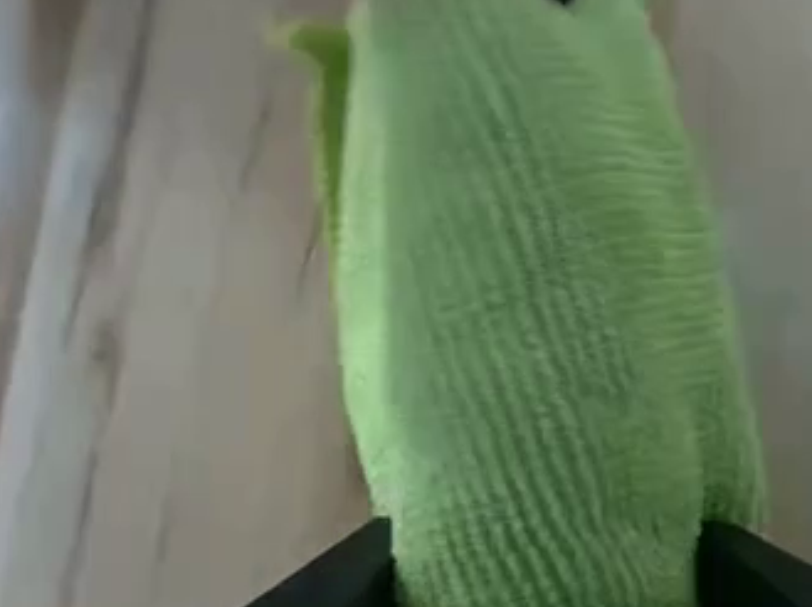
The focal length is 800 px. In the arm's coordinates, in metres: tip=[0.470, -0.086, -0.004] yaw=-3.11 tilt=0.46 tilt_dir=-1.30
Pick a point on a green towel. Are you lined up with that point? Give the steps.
Green towel: pixel (549, 400)
Where the gripper would land: (566, 560)
Offset right in the image ≈ 0.000 m
Offset up in the image ≈ 0.019 m
Image right, in the arm's axes = (cos(yaw), sin(yaw)) = (cos(-3.11), sin(-3.11)) = (-1.000, -0.032)
Image up, in the arm's axes = (-sin(yaw), cos(yaw)) = (0.032, -1.000)
Move = offset right · image right + offset up · image up = 0.000 · (-1.000, -0.032) + 0.019 · (0.032, -1.000) = (0.001, -0.019) m
Goal = tip + move = (0.470, -0.086) + (0.001, -0.019) = (0.471, -0.105) m
Length of the move = √(0.001² + (-0.019)²) = 0.019 m
Lined up (within 0.02 m)? 0.019 < 0.02, so yes
